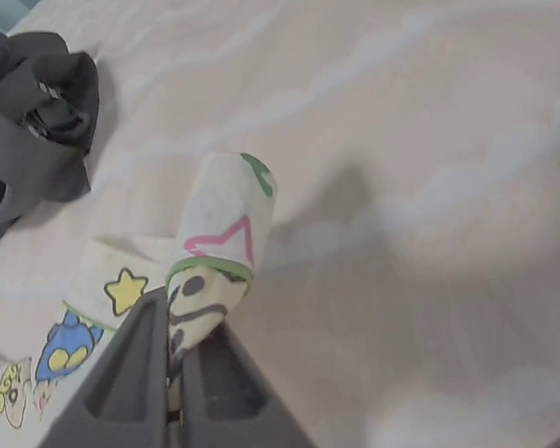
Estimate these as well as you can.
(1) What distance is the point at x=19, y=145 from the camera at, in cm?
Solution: Somewhere near 17.6 centimeters.
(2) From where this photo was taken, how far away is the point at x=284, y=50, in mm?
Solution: It's roughly 188 millimeters from the lens.
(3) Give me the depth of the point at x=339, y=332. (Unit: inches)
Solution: About 5.3 inches.
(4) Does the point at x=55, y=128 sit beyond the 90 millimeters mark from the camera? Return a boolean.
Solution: True
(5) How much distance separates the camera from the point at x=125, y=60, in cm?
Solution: 25.9 centimeters.
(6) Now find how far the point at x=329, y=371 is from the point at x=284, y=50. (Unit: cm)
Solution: It's about 16.6 centimeters.
